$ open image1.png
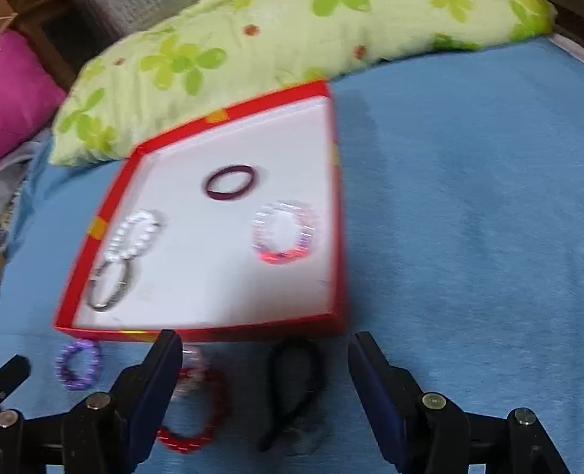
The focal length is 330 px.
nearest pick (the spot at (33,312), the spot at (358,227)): the spot at (358,227)
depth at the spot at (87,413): 6cm
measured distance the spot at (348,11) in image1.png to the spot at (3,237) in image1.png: 77cm
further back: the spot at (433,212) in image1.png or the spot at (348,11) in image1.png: the spot at (348,11) in image1.png
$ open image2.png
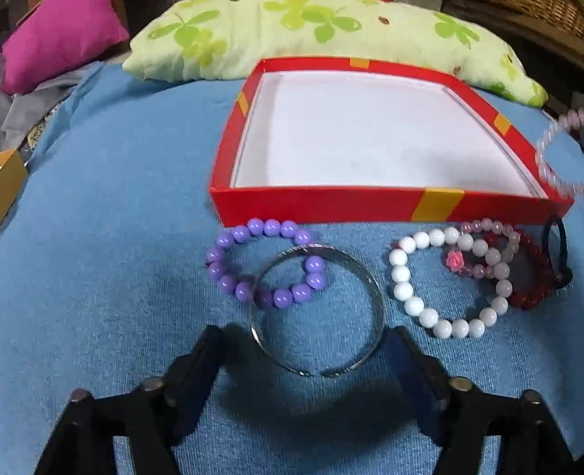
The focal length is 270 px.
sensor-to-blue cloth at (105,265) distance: 14cm
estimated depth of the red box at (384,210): 14cm
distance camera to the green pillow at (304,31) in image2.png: 32cm
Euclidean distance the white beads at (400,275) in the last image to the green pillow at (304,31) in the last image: 38cm
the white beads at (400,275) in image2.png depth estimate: 12cm
